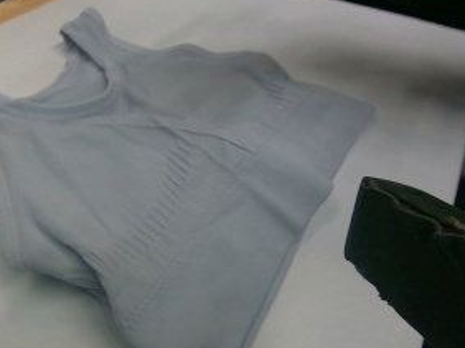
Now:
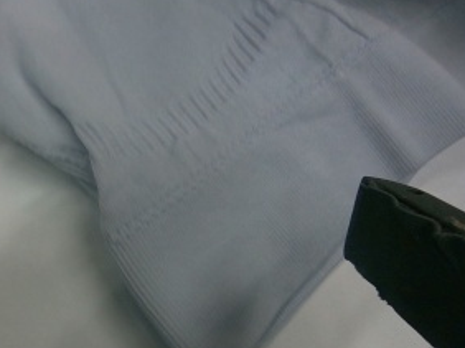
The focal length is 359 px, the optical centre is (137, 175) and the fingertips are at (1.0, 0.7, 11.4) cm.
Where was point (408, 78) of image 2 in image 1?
[281, 172]
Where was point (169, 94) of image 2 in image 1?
[135, 216]
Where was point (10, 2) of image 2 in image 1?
[15, 175]
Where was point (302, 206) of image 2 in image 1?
[238, 272]
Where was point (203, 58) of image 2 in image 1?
[152, 185]
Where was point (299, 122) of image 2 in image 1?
[223, 216]
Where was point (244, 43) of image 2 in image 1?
[176, 169]
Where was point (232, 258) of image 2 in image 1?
[203, 318]
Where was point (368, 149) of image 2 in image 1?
[270, 222]
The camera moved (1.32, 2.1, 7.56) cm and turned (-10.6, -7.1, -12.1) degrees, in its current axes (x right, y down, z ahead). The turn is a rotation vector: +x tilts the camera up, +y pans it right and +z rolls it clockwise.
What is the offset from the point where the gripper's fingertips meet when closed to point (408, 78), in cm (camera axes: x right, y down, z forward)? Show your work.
Same point in image 1: (281, 172)
Lens distortion: small
Corrected for the turn = (281, 172) rotated by (10.6, 7.1, 12.1) degrees = (342, 141)
Disparity in x = 342 - 408 = -66 px
Pixels from centre = 342 - 137 = 205 px
Depth = (focal length · move right - pixels from centre · move ahead) / disparity = (359 · 1.32 - 205 · 7.56) / (-66) = (473.88 - 1549.8) / (-66) = -1075.92 / (-66) = 16.3 cm
Right of the camera = (x - centre x) · depth / focal length = (408 - 137) · 16.3 / 359 = 12.3 cm
Down from the camera = (y - centre y) · depth / focal length = (78 - 175) · 16.3 / 359 = -4.4 cm
From the fingertips = (right, down, depth) - fingertips = (12.3, -4.4, 16.3) - (1.0, 0.7, 11.4) = (11.3, -5.1, 4.9) cm
Would closing now pinch that exact spot? no
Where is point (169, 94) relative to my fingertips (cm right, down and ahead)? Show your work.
Same point in image 1: (135, 216)
Lens distortion: small
Corrected for the turn = (135, 216) rotated by (10.6, 7.1, 12.1) degrees = (178, 153)
Disparity in y = 153 - 94 = 59 px
Pixels from centre = 153 - 175 = -22 px
Depth = (focal length · move down - pixels from centre · move ahead) / disparity = (359 · 2.1 - (-22) · 7.56) / 59 = (753.9 - (-166.32)) / 59 = 920.22 / 59 = 15.6 cm
Right of the camera = (x - centre x) · depth / focal length = (169 - 137) · 15.6 / 359 = 1.4 cm
Down from the camera = (y - centre y) · depth / focal length = (94 - 175) · 15.6 / 359 = -3.5 cm
From the fingertips = (right, down, depth) - fingertips = (1.4, -3.5, 15.6) - (1.0, 0.7, 11.4) = (0.4, -4.2, 4.2) cm
Would closing now pinch that exact spot? no
